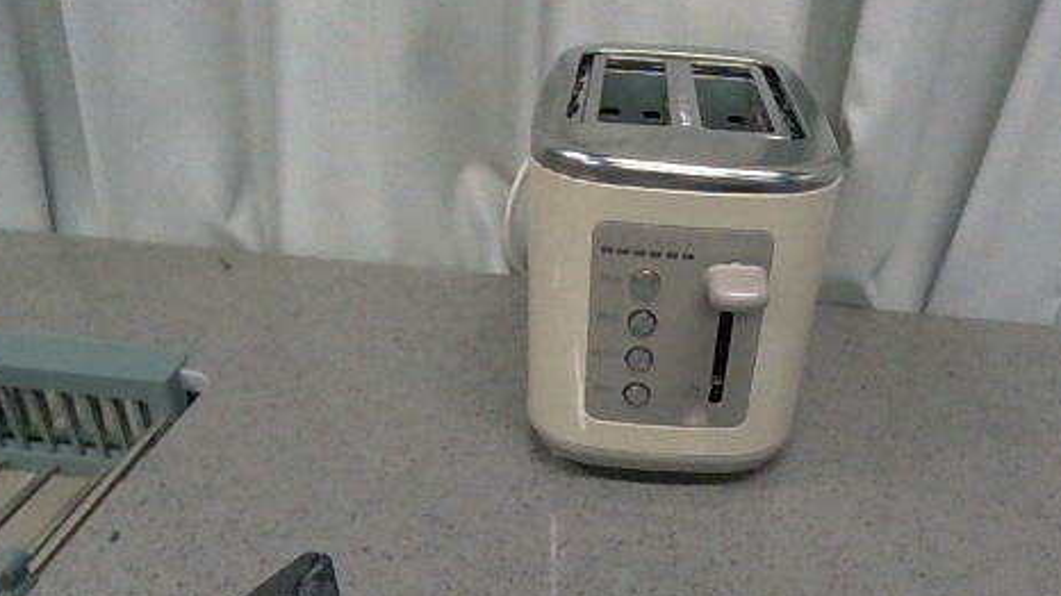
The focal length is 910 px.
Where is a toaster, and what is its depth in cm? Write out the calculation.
Location: (679, 178)
Opposite edges: (526, 250), (819, 269)
Span in the image = √((819 - 526)² + (269 - 250)²) = 294 px
Actual span ≈ 14.5 cm
Depth = focal length · actual span / span in the image = 910 · 14.5 / 294 = 44.9 cm
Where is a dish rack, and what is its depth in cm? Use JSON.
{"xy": [17, 428], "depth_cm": 60.7}
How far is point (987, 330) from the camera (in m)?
0.70
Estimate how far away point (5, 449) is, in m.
0.61
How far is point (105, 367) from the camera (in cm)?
57.7
